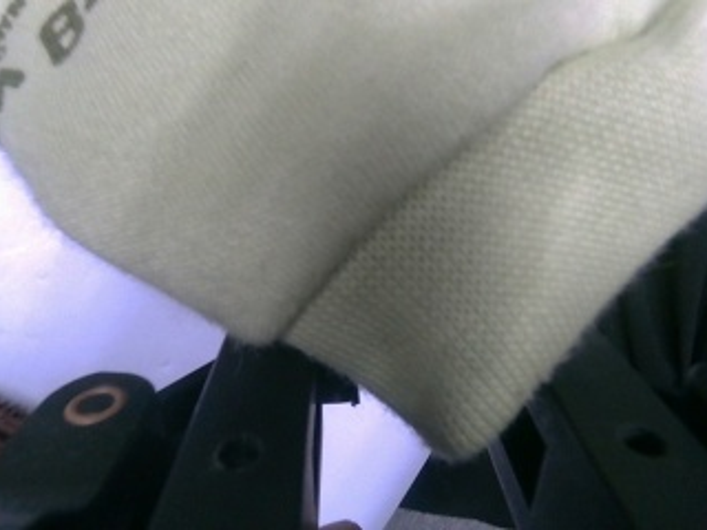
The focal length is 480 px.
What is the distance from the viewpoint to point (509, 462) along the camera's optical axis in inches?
2.86

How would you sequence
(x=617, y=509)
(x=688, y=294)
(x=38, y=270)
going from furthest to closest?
(x=688, y=294) > (x=38, y=270) > (x=617, y=509)

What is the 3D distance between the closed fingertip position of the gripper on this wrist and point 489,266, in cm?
5.0

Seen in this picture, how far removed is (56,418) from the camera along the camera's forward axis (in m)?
0.061

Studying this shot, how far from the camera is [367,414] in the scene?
19.5 cm

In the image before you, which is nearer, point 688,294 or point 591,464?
point 591,464

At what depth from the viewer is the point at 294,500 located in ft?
0.162

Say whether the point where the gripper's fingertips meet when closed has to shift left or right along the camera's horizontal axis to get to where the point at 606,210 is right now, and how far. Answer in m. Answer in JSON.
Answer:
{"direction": "right", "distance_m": 0.028}

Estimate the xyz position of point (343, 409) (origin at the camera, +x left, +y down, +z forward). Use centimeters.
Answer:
(0.4, 5.8, 19.4)

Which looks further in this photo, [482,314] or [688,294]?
[688,294]

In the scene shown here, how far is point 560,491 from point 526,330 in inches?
0.82

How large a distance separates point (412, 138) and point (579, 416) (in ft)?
0.135

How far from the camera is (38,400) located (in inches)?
7.33

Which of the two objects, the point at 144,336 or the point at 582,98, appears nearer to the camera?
the point at 582,98

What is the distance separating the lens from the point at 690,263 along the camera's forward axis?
0.729 ft

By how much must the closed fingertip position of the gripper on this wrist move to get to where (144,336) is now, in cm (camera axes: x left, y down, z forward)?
(8.6, 3.2, 7.7)

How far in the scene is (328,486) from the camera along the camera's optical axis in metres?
0.199

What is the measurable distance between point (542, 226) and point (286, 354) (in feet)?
0.134

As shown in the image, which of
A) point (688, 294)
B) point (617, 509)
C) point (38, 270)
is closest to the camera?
point (617, 509)

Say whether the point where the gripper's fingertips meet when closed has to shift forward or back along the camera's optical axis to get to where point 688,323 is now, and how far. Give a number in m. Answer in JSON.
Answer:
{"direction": "forward", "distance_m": 0.116}

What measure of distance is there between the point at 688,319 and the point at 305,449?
0.234 metres

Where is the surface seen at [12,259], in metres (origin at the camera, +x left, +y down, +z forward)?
(0.126, -0.002, 0.176)

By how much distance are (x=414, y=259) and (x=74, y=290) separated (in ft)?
0.538

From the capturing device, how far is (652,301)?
9.00 inches

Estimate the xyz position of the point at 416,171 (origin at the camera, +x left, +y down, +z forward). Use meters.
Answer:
(-0.008, -0.012, 0.060)

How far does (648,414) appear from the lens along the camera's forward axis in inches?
2.37
